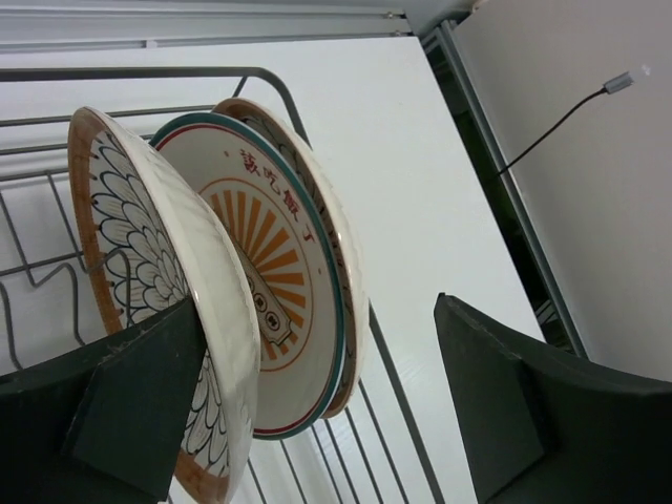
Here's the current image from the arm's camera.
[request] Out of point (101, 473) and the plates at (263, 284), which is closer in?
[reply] Point (101, 473).
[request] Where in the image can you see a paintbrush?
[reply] Not in the image.
